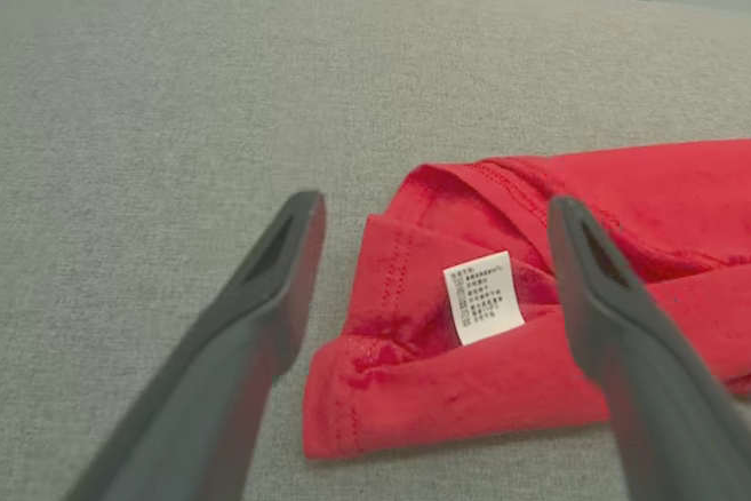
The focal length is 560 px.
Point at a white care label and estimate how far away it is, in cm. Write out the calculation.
Pixel: (477, 279)
Endpoints: (450, 308), (514, 289)
Span in the image = √((514 - 450)² + (308 - 289)²) = 67 px
Real span ≈ 2.5 cm
Depth = focal length × real span / span in the image = 560 × 2.5 / 67 = 20.9 cm
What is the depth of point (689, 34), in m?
0.431
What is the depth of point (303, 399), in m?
0.180
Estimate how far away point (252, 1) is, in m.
0.395
